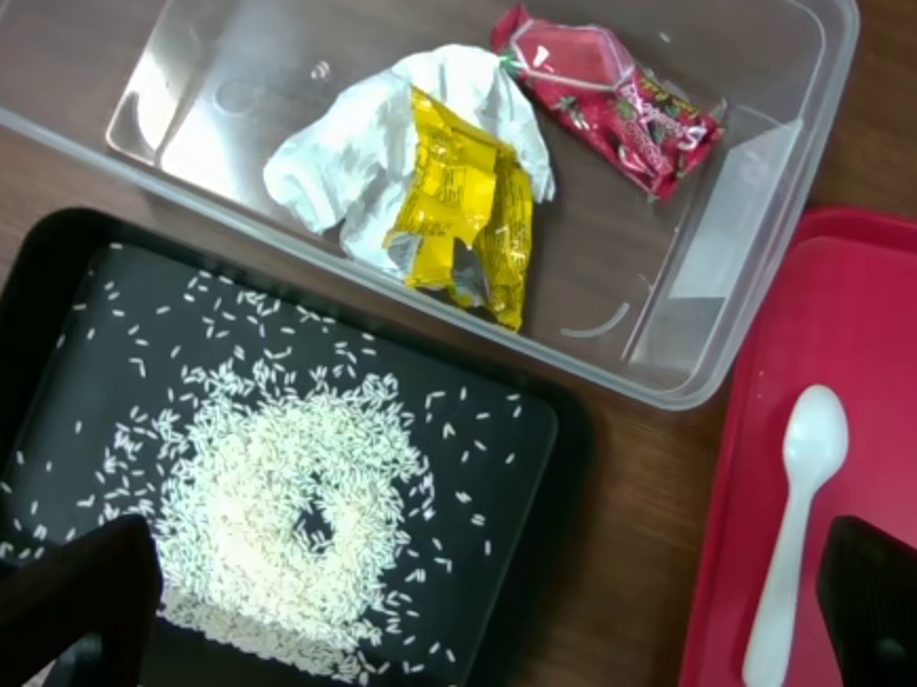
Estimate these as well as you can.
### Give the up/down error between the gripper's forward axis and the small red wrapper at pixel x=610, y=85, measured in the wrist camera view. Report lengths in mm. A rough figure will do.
24 mm up.

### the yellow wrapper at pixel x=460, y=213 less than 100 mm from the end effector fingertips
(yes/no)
No.

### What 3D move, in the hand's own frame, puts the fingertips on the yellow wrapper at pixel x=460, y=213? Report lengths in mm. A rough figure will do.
15 mm left / 26 mm down / 225 mm forward.

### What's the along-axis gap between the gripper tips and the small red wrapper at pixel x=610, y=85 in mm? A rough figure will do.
Around 274 mm.

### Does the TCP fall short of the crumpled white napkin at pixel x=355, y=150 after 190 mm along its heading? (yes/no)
Yes.

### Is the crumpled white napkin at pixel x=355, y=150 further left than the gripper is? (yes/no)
Yes.

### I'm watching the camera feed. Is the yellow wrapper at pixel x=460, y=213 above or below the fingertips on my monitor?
Above.

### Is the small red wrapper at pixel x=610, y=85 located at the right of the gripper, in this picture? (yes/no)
Yes.

